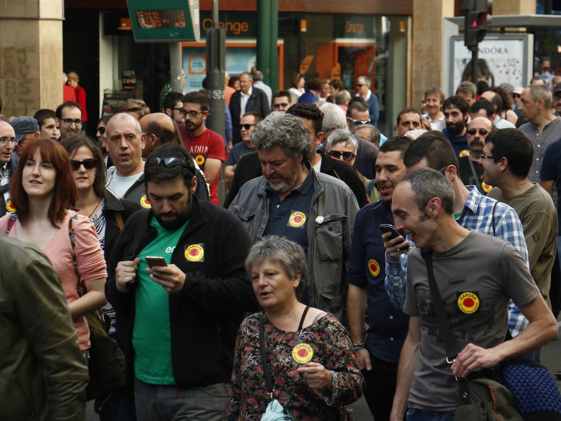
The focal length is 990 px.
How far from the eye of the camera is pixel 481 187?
8596mm

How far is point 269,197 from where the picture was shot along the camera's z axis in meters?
5.89

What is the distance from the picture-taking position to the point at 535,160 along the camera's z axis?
10.4 m

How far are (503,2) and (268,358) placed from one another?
25.4m

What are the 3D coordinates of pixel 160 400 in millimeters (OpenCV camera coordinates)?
(-575, 907, 4725)

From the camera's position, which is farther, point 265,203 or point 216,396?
point 265,203

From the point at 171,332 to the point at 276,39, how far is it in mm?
13494

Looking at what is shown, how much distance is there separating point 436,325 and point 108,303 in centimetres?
198

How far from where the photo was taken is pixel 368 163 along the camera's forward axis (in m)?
9.29

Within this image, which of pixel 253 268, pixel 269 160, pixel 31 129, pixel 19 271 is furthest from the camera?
pixel 31 129

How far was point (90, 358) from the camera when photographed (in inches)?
206

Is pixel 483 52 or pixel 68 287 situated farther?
pixel 483 52

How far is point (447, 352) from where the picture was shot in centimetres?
408

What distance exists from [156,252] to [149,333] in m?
0.39

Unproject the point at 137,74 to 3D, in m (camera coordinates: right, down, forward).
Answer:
(-3.37, -3.21, 23.29)

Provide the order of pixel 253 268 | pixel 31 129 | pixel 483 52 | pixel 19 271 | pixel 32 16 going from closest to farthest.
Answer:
1. pixel 19 271
2. pixel 253 268
3. pixel 31 129
4. pixel 32 16
5. pixel 483 52

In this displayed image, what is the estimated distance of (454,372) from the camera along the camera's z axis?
4.00 metres

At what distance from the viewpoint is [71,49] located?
75.1ft

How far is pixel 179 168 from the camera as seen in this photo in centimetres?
474

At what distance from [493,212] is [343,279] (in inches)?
49.9

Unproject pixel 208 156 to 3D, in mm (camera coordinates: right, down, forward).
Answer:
(-721, -542, 9940)

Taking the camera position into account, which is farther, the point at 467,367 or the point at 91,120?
the point at 91,120

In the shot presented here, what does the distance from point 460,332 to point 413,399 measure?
40cm
